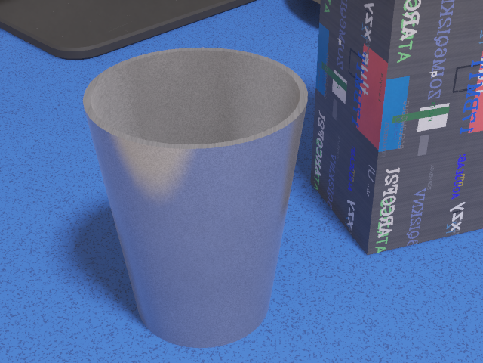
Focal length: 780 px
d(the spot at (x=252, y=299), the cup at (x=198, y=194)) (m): 0.069
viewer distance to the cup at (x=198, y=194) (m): 0.279
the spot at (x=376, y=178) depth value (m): 0.362
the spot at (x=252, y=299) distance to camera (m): 0.327
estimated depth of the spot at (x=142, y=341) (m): 0.338
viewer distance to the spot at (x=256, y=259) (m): 0.312
